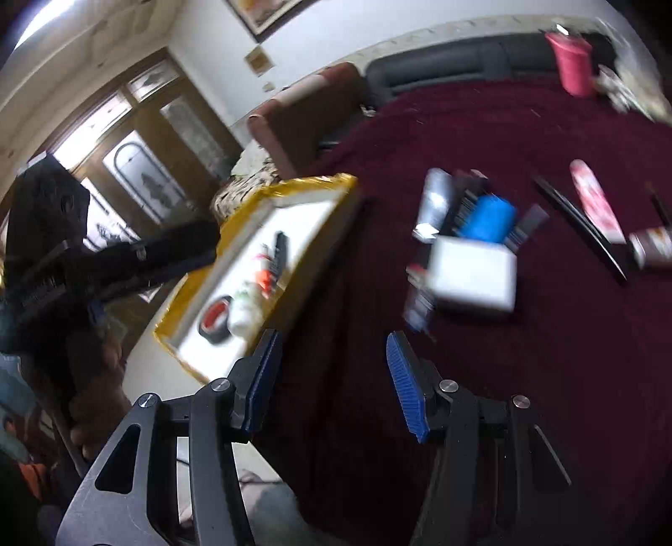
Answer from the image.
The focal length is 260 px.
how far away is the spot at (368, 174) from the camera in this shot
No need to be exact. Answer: 0.38 metres
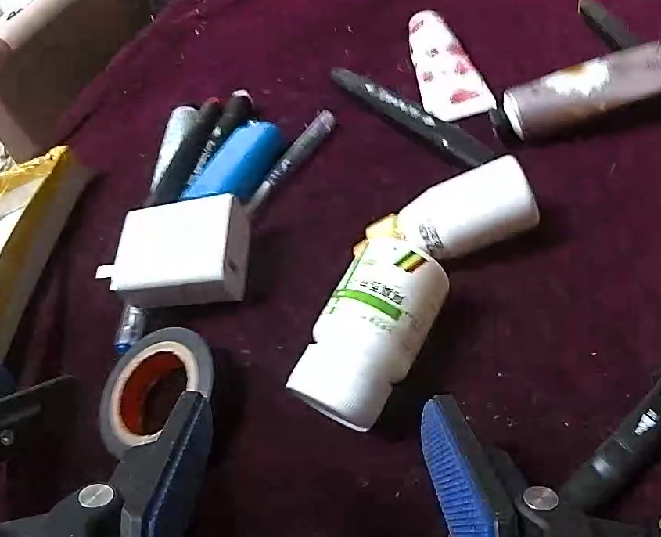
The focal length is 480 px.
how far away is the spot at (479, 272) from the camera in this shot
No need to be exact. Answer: 0.17 metres
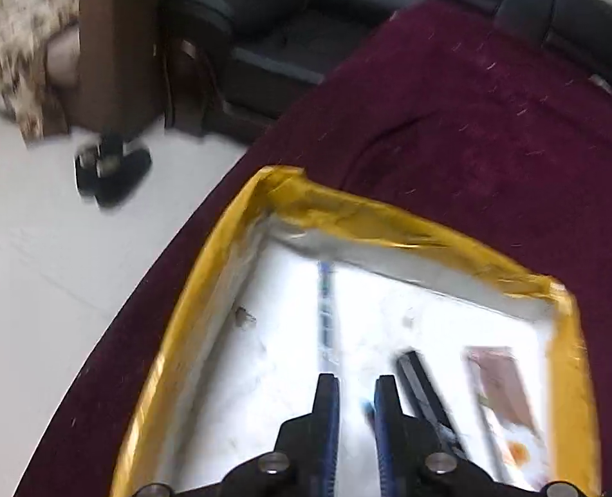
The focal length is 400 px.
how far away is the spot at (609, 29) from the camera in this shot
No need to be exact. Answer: 0.97 metres
